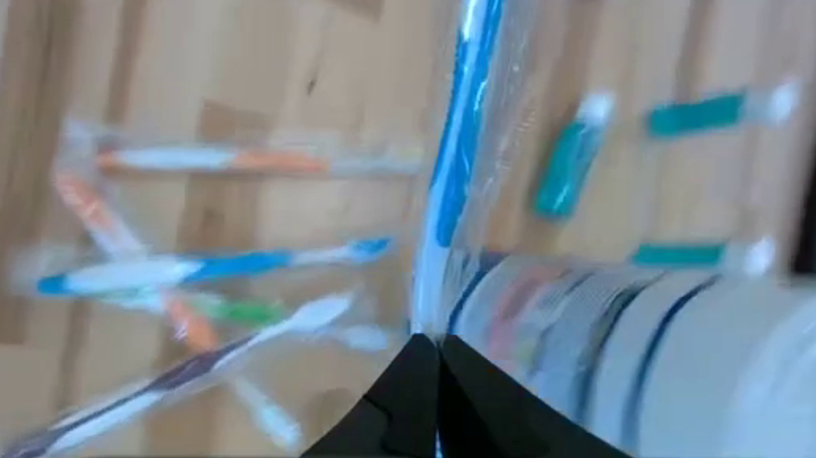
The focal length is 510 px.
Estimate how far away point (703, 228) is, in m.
0.457
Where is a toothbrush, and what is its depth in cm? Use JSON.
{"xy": [168, 270], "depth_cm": 26.7}
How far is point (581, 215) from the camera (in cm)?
39.2
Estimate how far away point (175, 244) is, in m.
0.269
